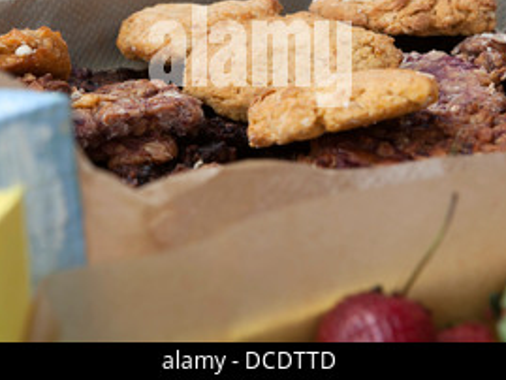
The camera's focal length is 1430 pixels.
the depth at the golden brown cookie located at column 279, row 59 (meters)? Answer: 0.484 meters
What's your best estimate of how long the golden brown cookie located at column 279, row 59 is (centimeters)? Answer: 7.2 centimeters
